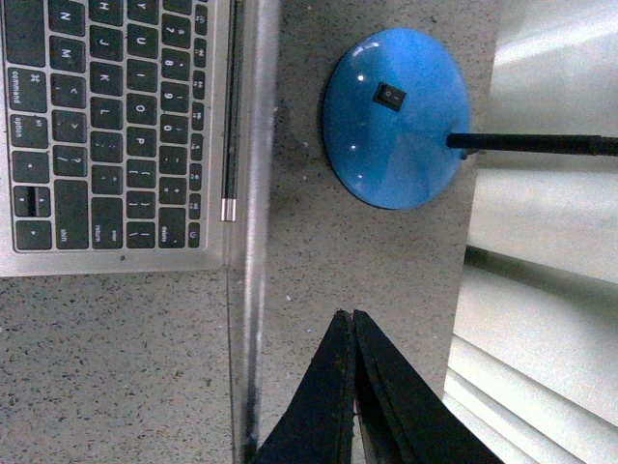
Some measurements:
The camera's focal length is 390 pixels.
Given pixel (498, 450) and pixel (183, 183), return the one farther from the camera. Reply in plain English. Answer: Probably pixel (498, 450).
Pixel (29, 46) — depth in cm? Reply in plain English. Answer: Close to 20.1 cm.
Along the viewing direction, how far away is pixel (132, 205) in cm? Reply in plain English. Answer: 23.6 cm, roughly.
Is pixel (392, 323) farther from the camera than pixel (210, 216), or is it the other way around? Reply in plain English. Answer: It's pixel (392, 323).
depth from camera for pixel (483, 417)
Measure in cm. Reply in plain English. Answer: Roughly 35.6 cm from the viewpoint.
